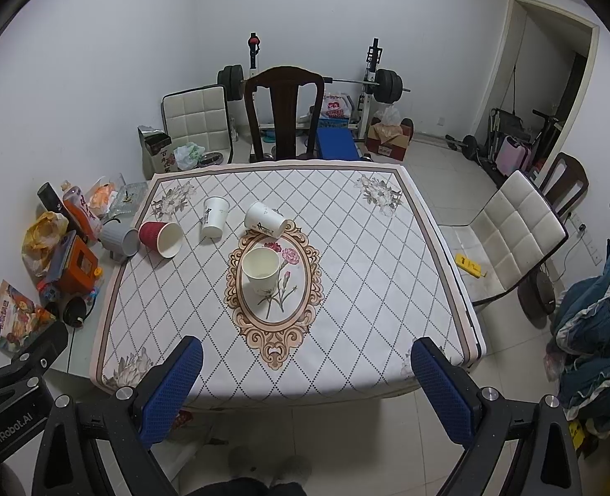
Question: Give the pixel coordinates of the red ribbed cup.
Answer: (161, 238)

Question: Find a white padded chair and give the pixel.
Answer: (511, 238)

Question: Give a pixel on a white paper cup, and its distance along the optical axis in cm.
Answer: (261, 269), 47.7 cm

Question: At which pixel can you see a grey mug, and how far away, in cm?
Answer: (120, 238), 52.4 cm

